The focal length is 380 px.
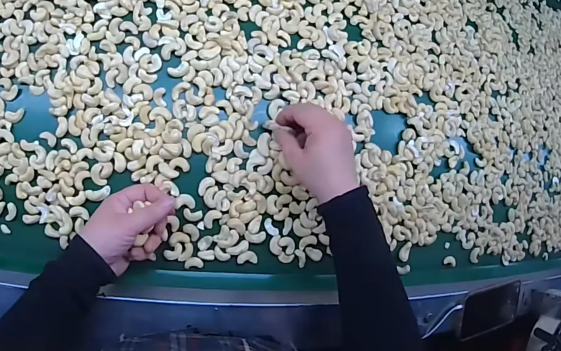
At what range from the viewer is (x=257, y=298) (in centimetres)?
45.4

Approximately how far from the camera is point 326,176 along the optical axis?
0.39 metres

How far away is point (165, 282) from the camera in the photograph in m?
0.42

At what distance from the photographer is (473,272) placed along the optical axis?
0.55 m

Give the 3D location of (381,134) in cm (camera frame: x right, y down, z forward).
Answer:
(14.2, -5.6, 51.8)

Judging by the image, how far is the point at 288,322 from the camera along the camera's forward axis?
44.3 cm

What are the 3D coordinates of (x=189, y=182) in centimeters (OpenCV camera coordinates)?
(-10.4, 0.8, 42.7)

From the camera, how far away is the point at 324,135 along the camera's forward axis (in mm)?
387

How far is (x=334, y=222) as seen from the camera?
15.62 inches

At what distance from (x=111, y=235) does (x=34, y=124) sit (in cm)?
17.9

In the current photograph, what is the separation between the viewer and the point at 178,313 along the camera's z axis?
1.306ft

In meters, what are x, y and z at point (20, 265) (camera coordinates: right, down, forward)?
(-0.292, 0.106, 0.354)

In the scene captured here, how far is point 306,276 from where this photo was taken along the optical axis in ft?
1.55
